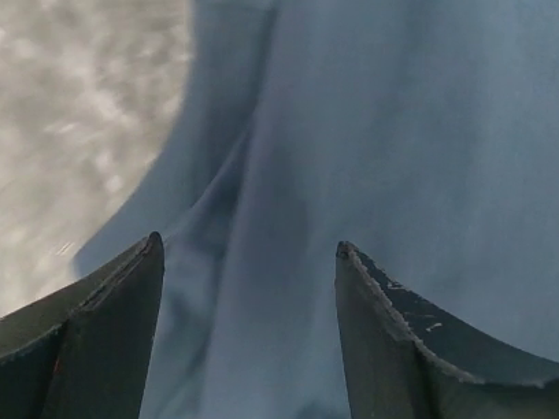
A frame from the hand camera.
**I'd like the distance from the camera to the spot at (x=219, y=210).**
21.3 centimeters

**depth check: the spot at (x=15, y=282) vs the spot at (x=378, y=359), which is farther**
the spot at (x=15, y=282)

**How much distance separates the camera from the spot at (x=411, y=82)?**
20.8 centimeters

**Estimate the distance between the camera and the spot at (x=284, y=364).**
20.6 centimeters

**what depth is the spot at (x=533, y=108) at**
20.8 centimeters

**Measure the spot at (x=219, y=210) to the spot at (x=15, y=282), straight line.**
10.1 centimeters

